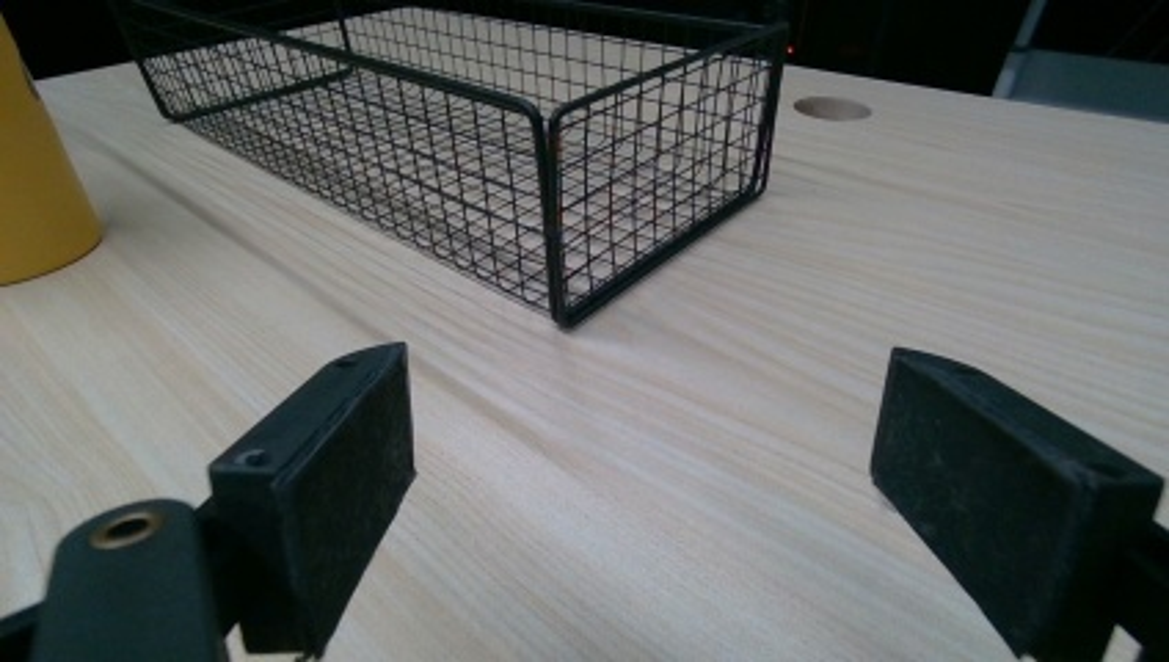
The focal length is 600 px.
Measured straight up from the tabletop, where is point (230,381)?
0.0 in
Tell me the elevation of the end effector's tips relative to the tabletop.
2.3 in
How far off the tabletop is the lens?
5.2 in
